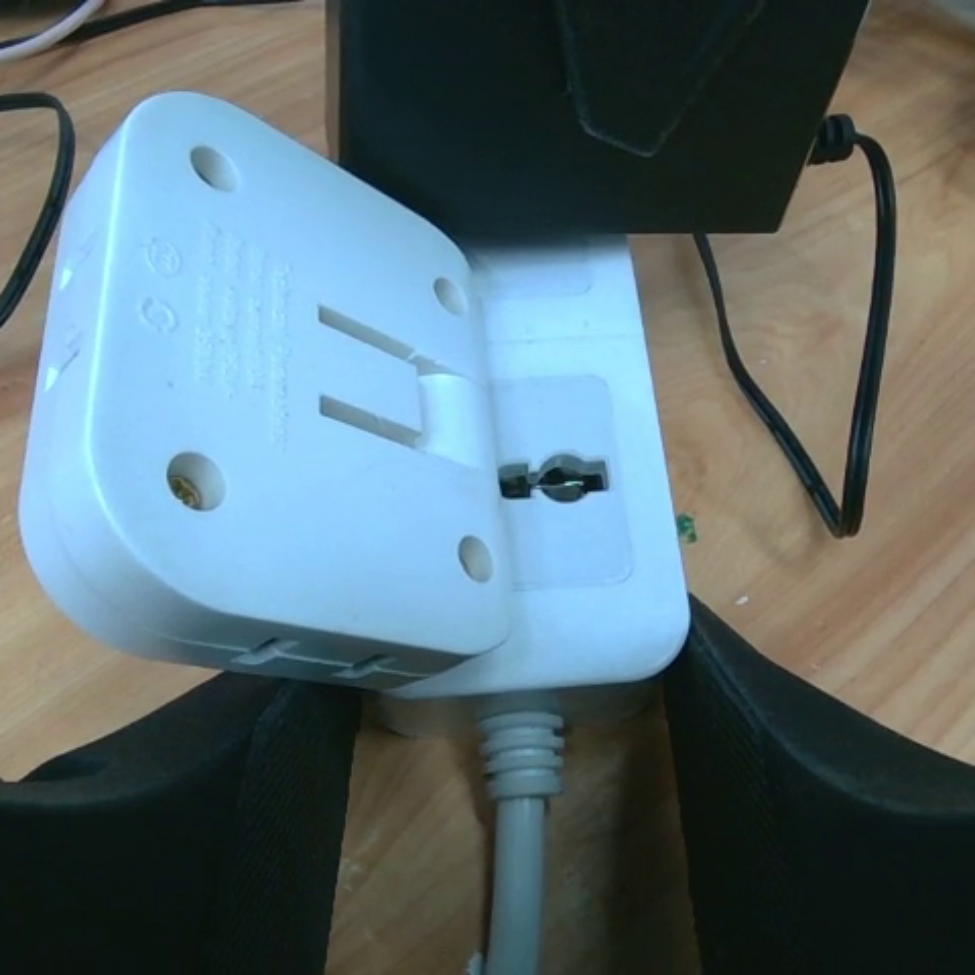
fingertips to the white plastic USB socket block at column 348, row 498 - 2.5 in.
